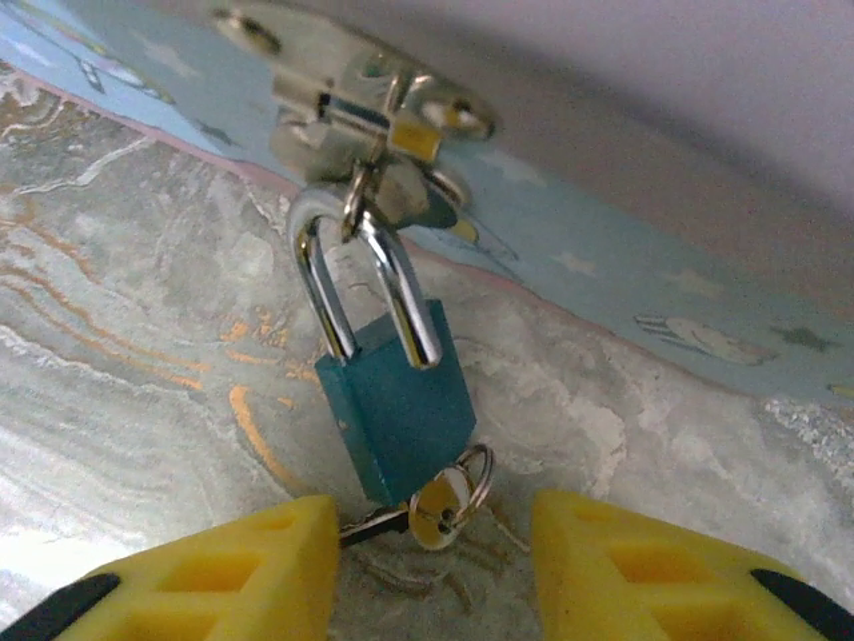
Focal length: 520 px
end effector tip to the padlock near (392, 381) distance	1 in
